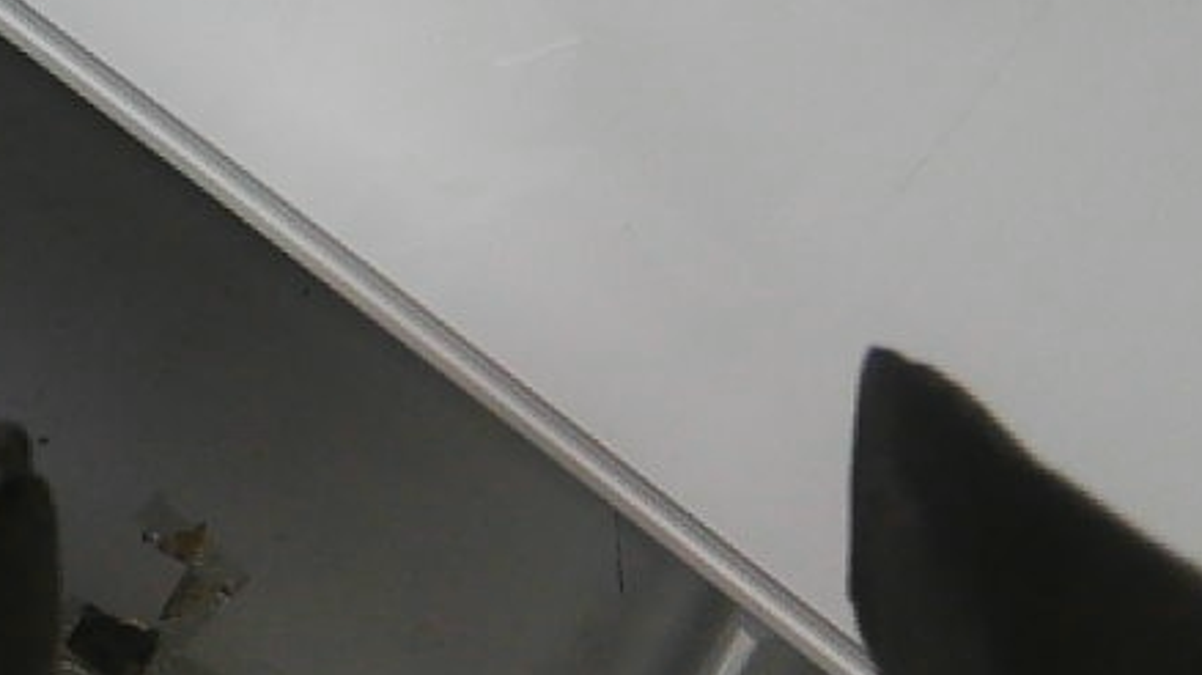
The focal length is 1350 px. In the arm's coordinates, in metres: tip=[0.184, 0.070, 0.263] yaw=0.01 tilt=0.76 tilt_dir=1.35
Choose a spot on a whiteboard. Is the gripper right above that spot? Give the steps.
Whiteboard: at (753, 4)
Where the gripper would land: (193, 666)
Gap right in the picture ≈ 0.120 m
Gap up in the picture ≈ 0.152 m
Picture right, in the arm's axes = (cos(yaw), sin(yaw)) = (cos(0.01), sin(0.01)) = (1.000, 0.010)
Picture up, in the arm's axes = (-sin(yaw), cos(yaw)) = (-0.010, 1.000)
Move = gap right · picture right + gap up · picture up = 0.120 · (1.000, 0.010) + 0.152 · (-0.010, 1.000) = (0.118, 0.153) m
Target = tip + move = (0.184, 0.070) + (0.118, 0.153) = (0.302, 0.223) m
Distance to move = √(0.118² + 0.153²) = 0.193 m
Lined up (within 0.02 m)? 0.193 ≥ 0.02, so no
